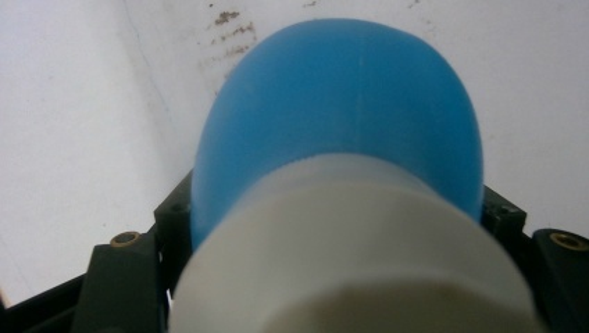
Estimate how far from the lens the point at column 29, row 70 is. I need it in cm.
approx. 21.2 cm
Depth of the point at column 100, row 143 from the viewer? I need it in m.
approx. 0.222 m
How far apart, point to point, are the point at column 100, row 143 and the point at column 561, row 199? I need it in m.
approx. 0.333 m
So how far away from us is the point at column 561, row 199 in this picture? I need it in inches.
approx. 8.2 in
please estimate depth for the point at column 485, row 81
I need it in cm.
approx. 19.3 cm
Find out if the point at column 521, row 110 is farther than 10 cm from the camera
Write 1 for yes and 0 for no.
1
